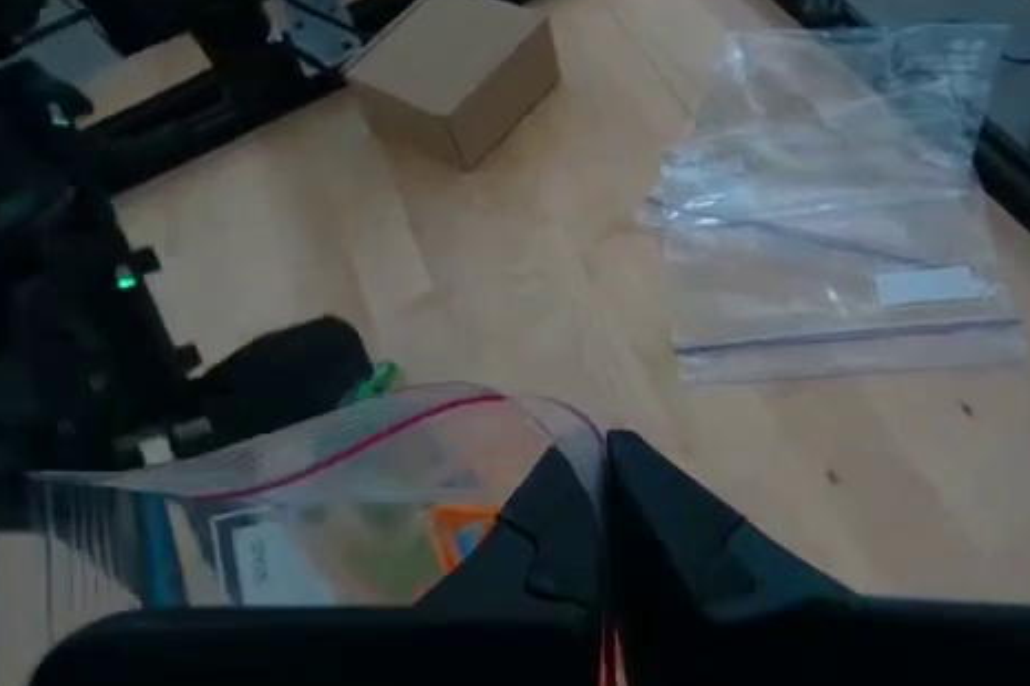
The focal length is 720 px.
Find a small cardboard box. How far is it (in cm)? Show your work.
Pixel: (455, 71)
Endpoints: (392, 133), (519, 6)
Span in the image = sqrt((519 - 392)**2 + (133 - 6)**2) = 180 px
Real span ~ 12.1 cm
Distance = focal length * real span / span in the image = 720 * 12.1 / 180 = 48.4 cm
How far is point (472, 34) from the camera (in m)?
0.483
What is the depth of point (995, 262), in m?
0.367
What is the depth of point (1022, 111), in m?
1.295
